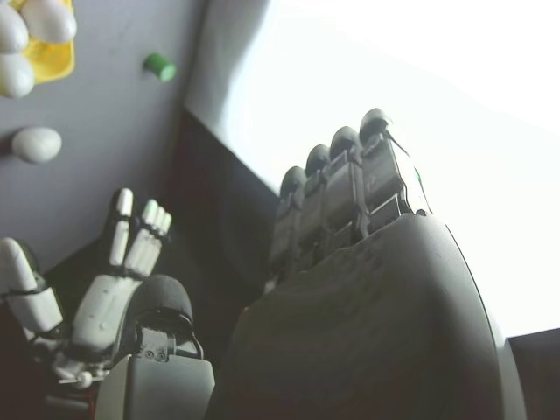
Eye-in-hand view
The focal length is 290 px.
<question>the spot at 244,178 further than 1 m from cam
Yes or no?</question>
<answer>No.</answer>
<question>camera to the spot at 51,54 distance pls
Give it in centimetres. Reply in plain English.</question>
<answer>The spot at 51,54 is at a depth of 28 cm.</answer>
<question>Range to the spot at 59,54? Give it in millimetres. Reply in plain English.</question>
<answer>Measured from the camera, the spot at 59,54 is 289 mm away.</answer>
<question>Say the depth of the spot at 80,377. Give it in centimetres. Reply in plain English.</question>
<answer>From the lens, the spot at 80,377 is about 34 cm away.</answer>
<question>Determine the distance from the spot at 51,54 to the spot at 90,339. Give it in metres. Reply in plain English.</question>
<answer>The distance of the spot at 51,54 from the spot at 90,339 is about 0.31 m.</answer>
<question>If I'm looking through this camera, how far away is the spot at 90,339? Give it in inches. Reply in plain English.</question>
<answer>The spot at 90,339 has a depth from the camera of 13 in.</answer>
